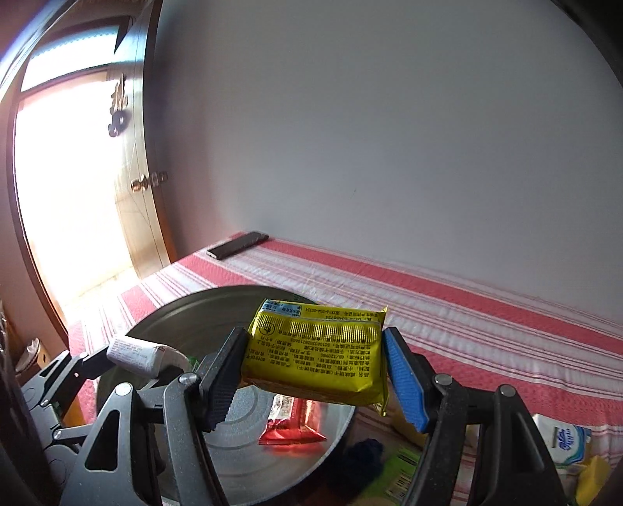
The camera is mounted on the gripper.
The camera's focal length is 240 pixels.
From where the picture was taken, point (x=324, y=333) is about 4 inches away.
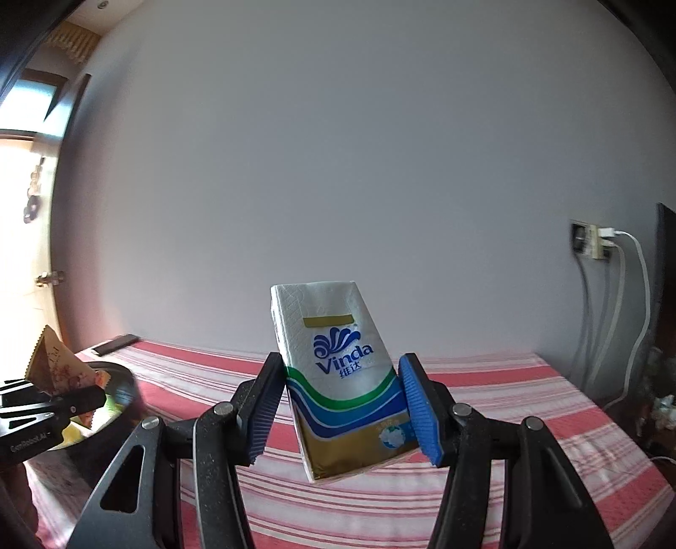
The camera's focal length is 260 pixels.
From where the picture was taken, point (x=270, y=449) is about 10 inches away.
